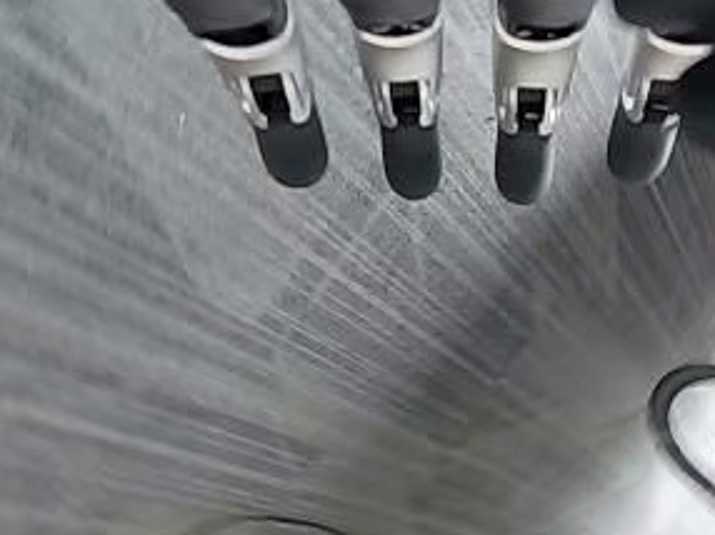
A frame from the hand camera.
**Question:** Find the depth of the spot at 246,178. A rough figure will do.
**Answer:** 59 cm

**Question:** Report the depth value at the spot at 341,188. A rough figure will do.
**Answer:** 63 cm

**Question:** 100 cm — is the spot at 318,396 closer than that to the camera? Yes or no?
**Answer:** yes

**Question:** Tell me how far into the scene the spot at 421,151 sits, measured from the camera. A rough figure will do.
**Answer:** 21 cm

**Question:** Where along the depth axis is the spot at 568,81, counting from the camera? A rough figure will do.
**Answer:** 17 cm

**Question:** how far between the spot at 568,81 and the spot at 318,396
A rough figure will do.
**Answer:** 57 cm

